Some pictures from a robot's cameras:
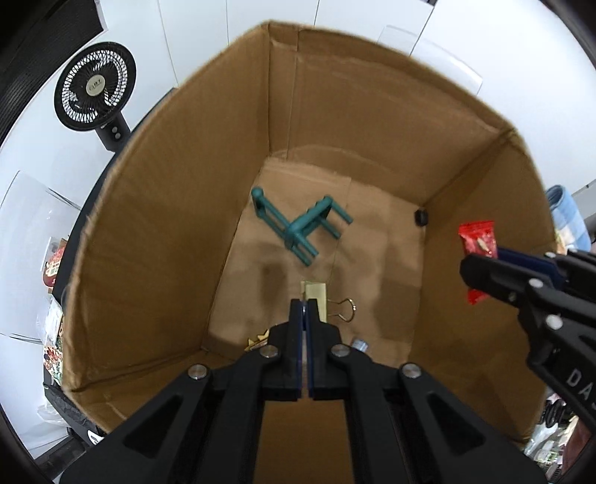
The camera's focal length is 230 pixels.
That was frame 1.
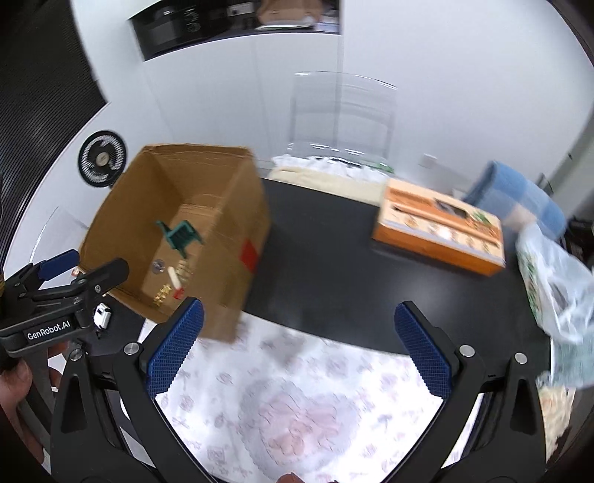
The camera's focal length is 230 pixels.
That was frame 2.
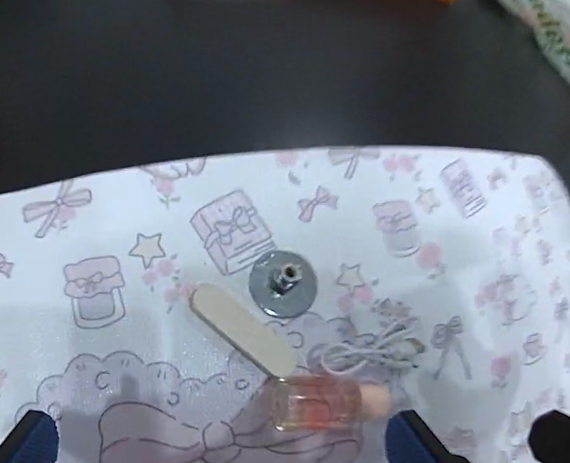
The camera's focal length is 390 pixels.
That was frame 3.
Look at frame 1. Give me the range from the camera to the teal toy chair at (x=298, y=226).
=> 22.7 cm
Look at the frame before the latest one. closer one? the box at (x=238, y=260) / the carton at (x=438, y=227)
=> the box
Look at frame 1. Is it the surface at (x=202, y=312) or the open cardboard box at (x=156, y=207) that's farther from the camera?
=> the surface at (x=202, y=312)
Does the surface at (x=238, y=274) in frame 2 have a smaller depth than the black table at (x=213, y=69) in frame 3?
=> no
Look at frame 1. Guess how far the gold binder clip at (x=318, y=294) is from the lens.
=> 13.7 cm
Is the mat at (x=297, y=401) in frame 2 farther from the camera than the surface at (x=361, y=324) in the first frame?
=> yes
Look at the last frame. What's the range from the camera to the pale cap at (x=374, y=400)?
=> 19.0 cm
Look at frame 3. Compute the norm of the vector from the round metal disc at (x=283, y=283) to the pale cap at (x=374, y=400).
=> 8.0 cm
